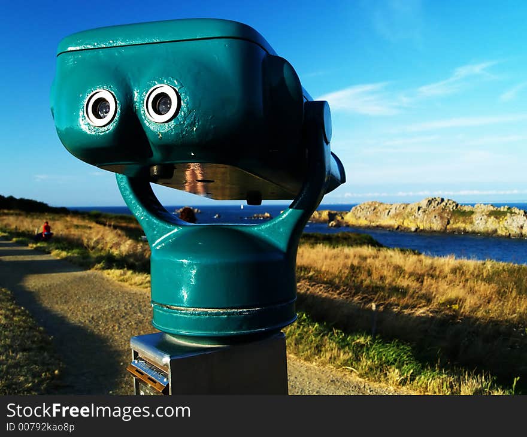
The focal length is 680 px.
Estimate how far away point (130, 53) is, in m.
1.006
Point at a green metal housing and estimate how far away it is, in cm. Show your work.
Position in the image: (204, 158)
Edges: (142, 24), (278, 328)
Size in the image = √((278 − 142)² + (328 − 24)²) = 333 px
Physical size ≈ 51.0 cm
Depth = focal length × physical size / size in the image = 680 × 51.0 / 333 = 104.1 cm
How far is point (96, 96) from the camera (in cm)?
100.3
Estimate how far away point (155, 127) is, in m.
0.985
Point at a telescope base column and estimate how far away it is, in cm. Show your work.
Position in the image: (208, 366)
Edges: (129, 366), (287, 368)
Size in the image = √((287 − 129)² + (368 − 366)²) = 158 px
Physical size ≈ 26.1 cm
Depth = focal length × physical size / size in the image = 680 × 26.1 / 158 = 112.3 cm
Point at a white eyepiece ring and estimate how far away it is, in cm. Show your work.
Position in the image: (161, 103)
Edges: (156, 122), (167, 85)
Size in the image = √((167 − 156)² + (122 − 85)²) = 39 px
Physical size ≈ 5.6 cm
Depth = focal length × physical size / size in the image = 680 × 5.6 / 39 = 97.6 cm
